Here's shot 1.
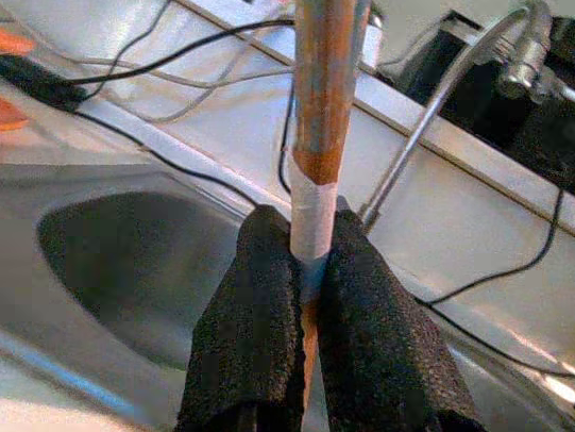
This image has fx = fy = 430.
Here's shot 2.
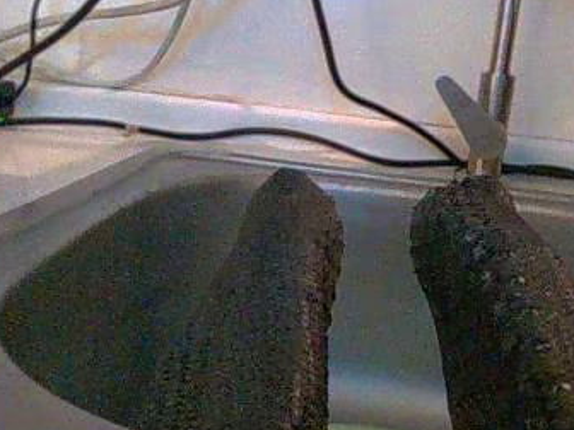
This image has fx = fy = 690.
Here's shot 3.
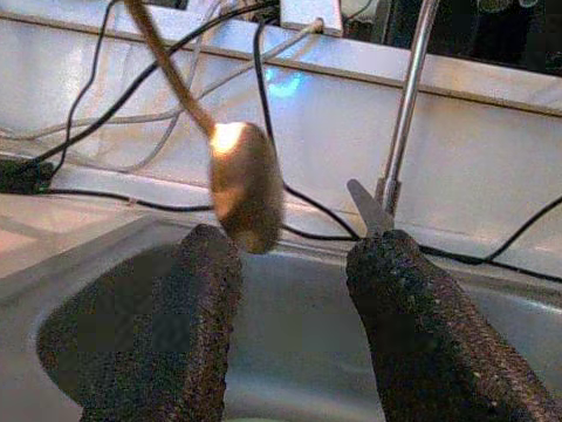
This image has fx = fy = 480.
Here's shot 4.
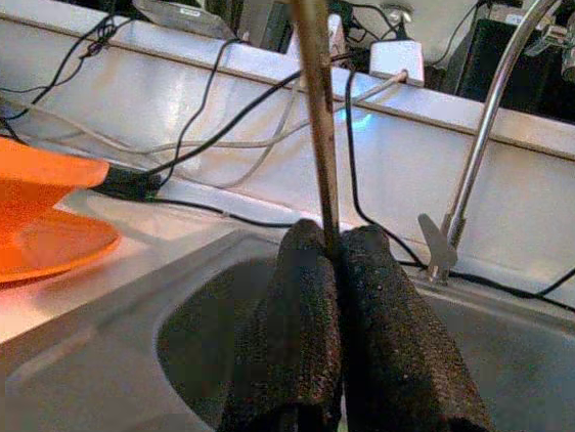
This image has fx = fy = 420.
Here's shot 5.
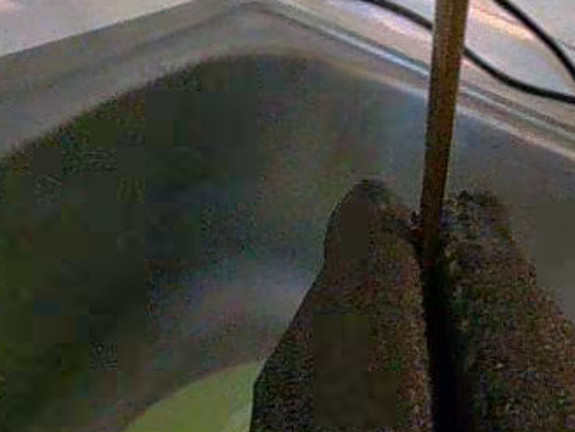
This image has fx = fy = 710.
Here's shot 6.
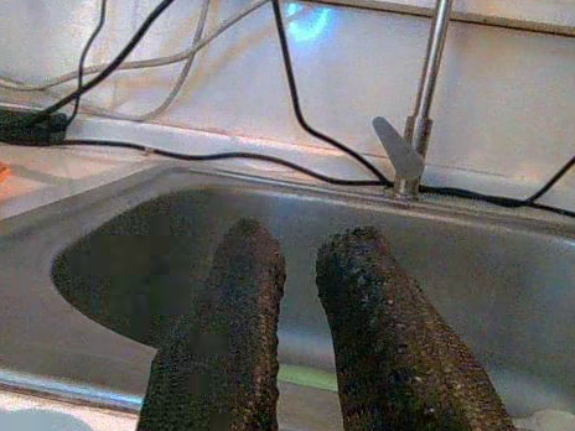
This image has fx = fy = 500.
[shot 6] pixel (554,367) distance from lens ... 481 millimeters
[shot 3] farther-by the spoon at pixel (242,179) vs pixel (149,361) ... 100 millimeters
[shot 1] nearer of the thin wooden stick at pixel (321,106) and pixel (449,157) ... The thin wooden stick at pixel (321,106)
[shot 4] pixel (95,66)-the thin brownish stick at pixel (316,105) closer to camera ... The thin brownish stick at pixel (316,105)
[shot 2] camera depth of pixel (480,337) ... 75 millimeters
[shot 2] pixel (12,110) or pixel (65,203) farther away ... Pixel (12,110)
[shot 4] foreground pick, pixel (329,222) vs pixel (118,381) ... Pixel (329,222)
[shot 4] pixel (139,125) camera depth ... 599 millimeters
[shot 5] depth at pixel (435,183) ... 84 millimeters
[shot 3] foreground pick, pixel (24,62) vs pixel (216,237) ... Pixel (216,237)
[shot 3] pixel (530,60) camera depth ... 584 millimeters
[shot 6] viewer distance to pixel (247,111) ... 580 millimeters
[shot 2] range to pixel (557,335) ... 65 millimeters
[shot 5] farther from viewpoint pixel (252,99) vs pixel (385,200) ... Pixel (252,99)
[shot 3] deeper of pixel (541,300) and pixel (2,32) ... Pixel (2,32)
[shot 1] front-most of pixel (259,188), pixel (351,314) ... Pixel (351,314)
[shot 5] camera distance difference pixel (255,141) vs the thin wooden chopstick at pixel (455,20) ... 309 millimeters
